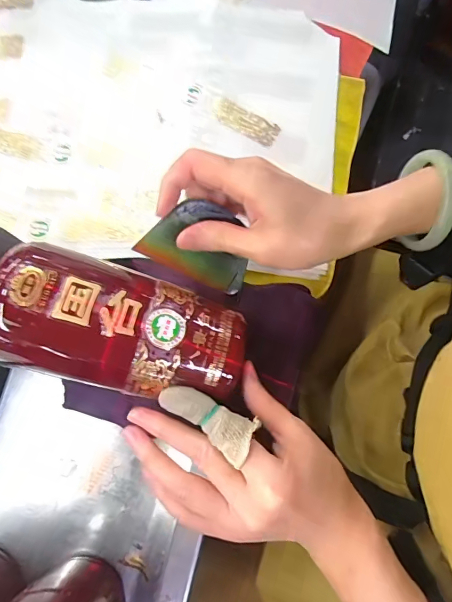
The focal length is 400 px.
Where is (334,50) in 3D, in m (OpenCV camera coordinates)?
(0.111, -0.256, 0.408)

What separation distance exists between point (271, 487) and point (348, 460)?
16.7cm

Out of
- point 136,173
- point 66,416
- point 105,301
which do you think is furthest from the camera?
point 136,173

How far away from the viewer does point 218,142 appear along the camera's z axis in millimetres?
390

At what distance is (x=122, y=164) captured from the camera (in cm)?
38.8

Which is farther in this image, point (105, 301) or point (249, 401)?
point (249, 401)

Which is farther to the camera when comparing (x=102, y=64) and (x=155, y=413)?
(x=102, y=64)

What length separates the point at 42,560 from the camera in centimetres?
32.6

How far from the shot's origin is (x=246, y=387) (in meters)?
0.281

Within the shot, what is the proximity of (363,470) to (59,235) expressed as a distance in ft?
1.161

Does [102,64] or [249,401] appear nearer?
[249,401]

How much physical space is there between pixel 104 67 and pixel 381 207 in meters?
0.315

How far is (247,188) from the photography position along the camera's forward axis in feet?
0.841

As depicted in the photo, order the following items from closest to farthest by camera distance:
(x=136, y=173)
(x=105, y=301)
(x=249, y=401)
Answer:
(x=105, y=301), (x=249, y=401), (x=136, y=173)

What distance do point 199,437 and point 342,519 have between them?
0.110 m

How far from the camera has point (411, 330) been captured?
1.303ft

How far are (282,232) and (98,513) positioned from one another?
27.6 cm

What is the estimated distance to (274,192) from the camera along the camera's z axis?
0.259 m

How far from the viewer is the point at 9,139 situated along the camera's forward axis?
1.288 feet

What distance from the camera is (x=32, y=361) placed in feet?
0.822

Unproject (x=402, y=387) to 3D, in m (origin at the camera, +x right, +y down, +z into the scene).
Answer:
(0.164, 0.080, 0.372)

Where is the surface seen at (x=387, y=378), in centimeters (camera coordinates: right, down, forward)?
(15.4, 7.4, 37.9)
